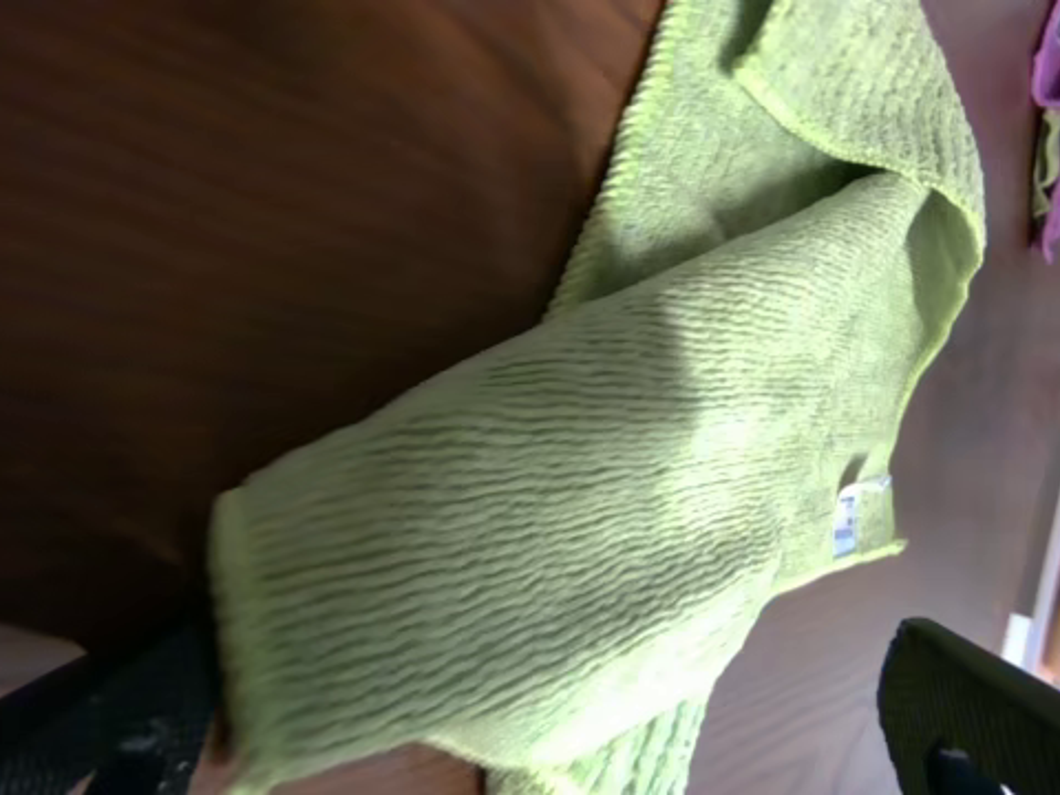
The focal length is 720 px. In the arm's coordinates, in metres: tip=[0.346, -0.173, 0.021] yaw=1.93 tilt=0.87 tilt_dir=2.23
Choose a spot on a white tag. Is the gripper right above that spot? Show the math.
White tag: pixel (857, 493)
Spot straight below the gripper: (489, 630)
Offset right in the image ≈ 0.225 m
Offset up in the image ≈ -0.047 m, ignoring height (the point only appears above the landing spot because of the viewpoint)
Image right, in the arm's axes = (cos(yaw), sin(yaw)) = (cos(1.93), sin(1.93)) = (-0.352, 0.936)
Image up, in the arm's axes = (-sin(yaw), cos(yaw)) = (-0.936, -0.352)
Move = offset right × image right + offset up × image up = 0.225 × (-0.352, 0.936) + (-0.047) × (-0.936, -0.352) = (-0.035, 0.227) m
Goal = tip + move = (0.346, -0.173) + (-0.035, 0.227) = (0.311, 0.054) m
Length of the move = √((-0.035)² + 0.227²) = 0.230 m
Lined up (within 0.02 m)? 0.230 ≥ 0.02, so no
